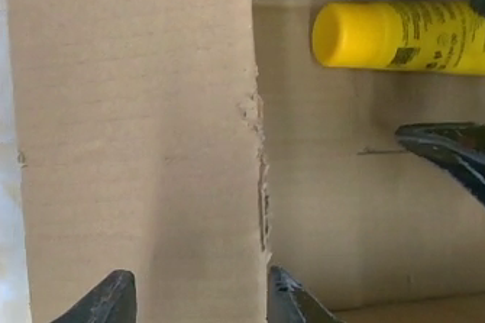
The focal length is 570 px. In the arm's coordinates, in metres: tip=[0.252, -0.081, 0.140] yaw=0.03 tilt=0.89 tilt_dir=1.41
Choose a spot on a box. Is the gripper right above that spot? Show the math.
Box: pixel (196, 152)
Where the gripper would land: (182, 273)
Offset right in the picture ~ 0.004 m
Offset up in the picture ~ 0.037 m
Picture right, in the arm's axes = (cos(yaw), sin(yaw)) = (cos(0.03), sin(0.03)) = (1.000, 0.030)
Picture up, in the arm's axes = (-sin(yaw), cos(yaw)) = (-0.030, 1.000)
Move = offset right * picture right + offset up * picture up = 0.004 * (1.000, 0.030) + 0.037 * (-0.030, 1.000) = (0.003, 0.037) m
Target = tip + move = (0.252, -0.081) + (0.003, 0.037) = (0.255, -0.044) m
Length of the move = sqrt(0.003**2 + 0.037**2) = 0.037 m
Lined up (within 0.02 m)? 0.037 >= 0.02, so no
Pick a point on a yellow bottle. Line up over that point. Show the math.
Yellow bottle: pixel (424, 35)
Where the gripper would land: (182, 273)
Offset right in the picture ~ 0.121 m
Offset up in the picture ~ 0.096 m
Picture right, in the arm's axes = (cos(yaw), sin(yaw)) = (cos(0.03), sin(0.03)) = (1.000, 0.030)
Picture up, in the arm's axes = (-sin(yaw), cos(yaw)) = (-0.030, 1.000)
Move = offset right * picture right + offset up * picture up = 0.121 * (1.000, 0.030) + 0.096 * (-0.030, 1.000) = (0.118, 0.100) m
Target = tip + move = (0.252, -0.081) + (0.118, 0.100) = (0.370, 0.019) m
Length of the move = sqrt(0.118**2 + 0.100**2) = 0.155 m
Already lined up (within 0.02 m)? 0.155 >= 0.02, so no
